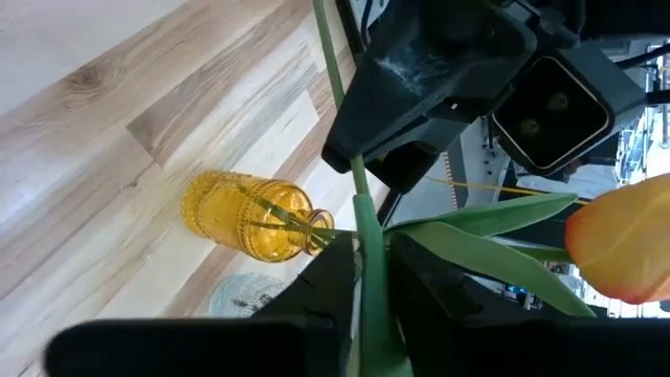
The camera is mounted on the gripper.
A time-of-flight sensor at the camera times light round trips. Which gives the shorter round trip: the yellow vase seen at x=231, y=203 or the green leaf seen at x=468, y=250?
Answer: the green leaf
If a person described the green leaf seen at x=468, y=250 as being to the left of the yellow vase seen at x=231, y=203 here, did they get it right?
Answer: no
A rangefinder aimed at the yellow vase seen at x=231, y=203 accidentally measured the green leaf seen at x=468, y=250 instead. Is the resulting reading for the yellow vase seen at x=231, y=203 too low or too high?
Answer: too low
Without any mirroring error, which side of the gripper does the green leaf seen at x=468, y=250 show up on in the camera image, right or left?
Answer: right
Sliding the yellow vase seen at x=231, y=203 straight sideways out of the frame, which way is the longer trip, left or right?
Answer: right
